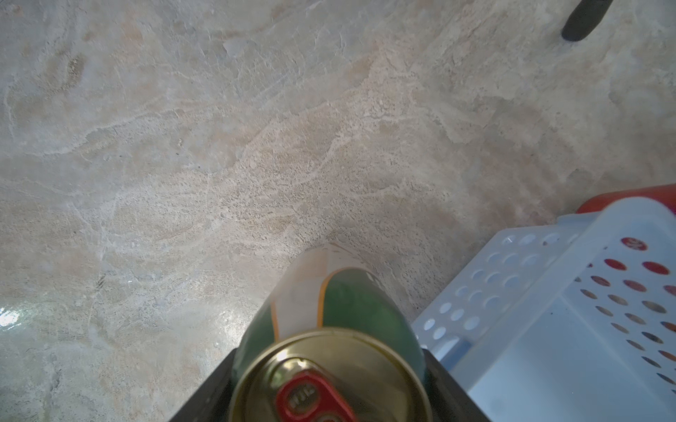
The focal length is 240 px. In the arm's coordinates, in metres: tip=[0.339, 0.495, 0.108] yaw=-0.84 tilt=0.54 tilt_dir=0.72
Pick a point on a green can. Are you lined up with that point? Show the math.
Green can: pixel (318, 330)
Spot straight below the gripper: (328, 359)
Gap right in the image ≈ -0.004 m
Gap up in the image ≈ 0.022 m
Image right, in the arm's axes = (cos(yaw), sin(yaw)) = (cos(-0.84), sin(-0.84)) = (0.667, -0.745)
Image up, in the arm's axes = (-sin(yaw), cos(yaw)) = (0.745, 0.667)
Move = gap right × image right + gap up × image up = -0.004 × (0.667, -0.745) + 0.022 × (0.745, 0.667) = (0.014, 0.018) m
Target = tip + move = (0.339, 0.495) + (0.014, 0.018) = (0.353, 0.513) m
Length of the move = √(0.014² + 0.018²) = 0.023 m
Lined up (within 0.02 m)? 0.023 ≥ 0.02, so no
